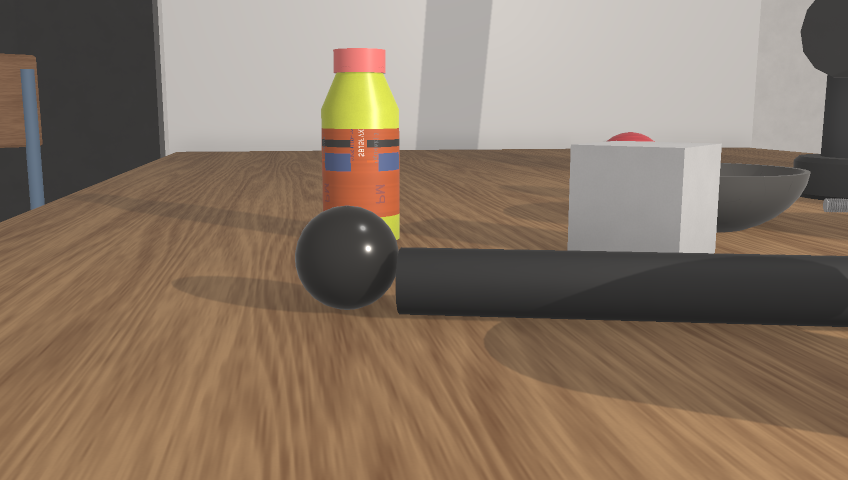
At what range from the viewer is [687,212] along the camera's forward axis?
0.384 metres

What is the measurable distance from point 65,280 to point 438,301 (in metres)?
0.182

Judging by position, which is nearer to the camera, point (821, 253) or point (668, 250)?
point (668, 250)

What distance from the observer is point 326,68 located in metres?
1.402

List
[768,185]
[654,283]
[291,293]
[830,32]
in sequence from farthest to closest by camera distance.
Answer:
1. [830,32]
2. [768,185]
3. [291,293]
4. [654,283]

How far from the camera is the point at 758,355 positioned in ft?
0.822

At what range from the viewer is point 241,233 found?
1.612 ft

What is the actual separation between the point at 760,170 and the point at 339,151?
298 millimetres

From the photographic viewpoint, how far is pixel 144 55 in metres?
2.357

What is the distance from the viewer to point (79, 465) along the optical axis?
0.569ft

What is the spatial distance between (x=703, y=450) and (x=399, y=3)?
1.314m

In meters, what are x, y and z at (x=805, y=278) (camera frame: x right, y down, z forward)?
(0.130, 0.013, 0.270)

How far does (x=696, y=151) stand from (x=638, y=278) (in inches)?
5.37

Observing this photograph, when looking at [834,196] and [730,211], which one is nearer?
[730,211]

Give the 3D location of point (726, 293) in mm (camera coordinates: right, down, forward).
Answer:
(103, 18, 272)

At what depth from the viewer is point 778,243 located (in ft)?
1.499

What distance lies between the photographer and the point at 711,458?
0.581 feet
